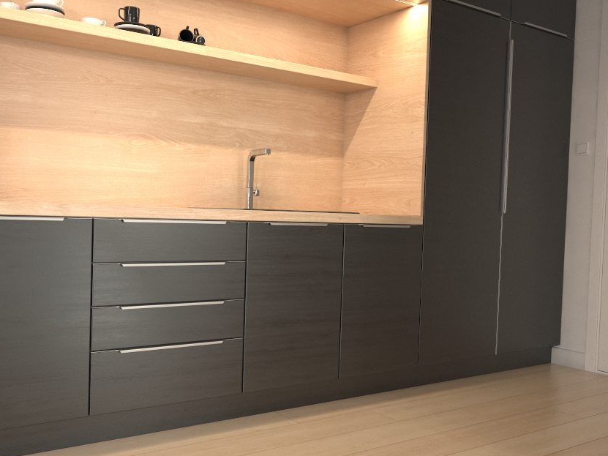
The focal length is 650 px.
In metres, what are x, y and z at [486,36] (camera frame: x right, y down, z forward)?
(0.93, -0.98, 3.39)

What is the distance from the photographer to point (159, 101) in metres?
2.96

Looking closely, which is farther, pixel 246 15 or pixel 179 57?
pixel 246 15

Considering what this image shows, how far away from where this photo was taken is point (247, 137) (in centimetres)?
325

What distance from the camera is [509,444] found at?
2458 millimetres

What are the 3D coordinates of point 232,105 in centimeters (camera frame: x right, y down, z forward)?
(-35, -60, 319)

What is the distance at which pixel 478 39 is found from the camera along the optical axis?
336cm

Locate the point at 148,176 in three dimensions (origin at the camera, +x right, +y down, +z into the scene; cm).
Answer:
(-71, -23, 294)

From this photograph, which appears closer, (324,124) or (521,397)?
(521,397)

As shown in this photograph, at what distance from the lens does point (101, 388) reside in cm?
224

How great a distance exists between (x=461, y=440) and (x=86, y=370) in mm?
1411

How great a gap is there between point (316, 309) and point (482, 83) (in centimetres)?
151

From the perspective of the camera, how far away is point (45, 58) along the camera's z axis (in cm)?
265

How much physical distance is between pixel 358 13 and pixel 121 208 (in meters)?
1.76

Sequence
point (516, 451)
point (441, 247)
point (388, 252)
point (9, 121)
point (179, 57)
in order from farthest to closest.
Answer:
point (441, 247), point (388, 252), point (179, 57), point (9, 121), point (516, 451)

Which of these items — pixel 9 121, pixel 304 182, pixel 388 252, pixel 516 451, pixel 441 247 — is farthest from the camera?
pixel 304 182

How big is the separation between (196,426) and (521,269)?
2.05m

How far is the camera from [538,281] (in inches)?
147

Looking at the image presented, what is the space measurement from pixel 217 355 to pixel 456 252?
4.67 feet

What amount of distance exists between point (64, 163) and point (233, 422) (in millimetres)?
1286

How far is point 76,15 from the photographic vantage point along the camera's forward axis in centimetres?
272

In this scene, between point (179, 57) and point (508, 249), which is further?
point (508, 249)

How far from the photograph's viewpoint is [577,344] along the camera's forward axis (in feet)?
12.5
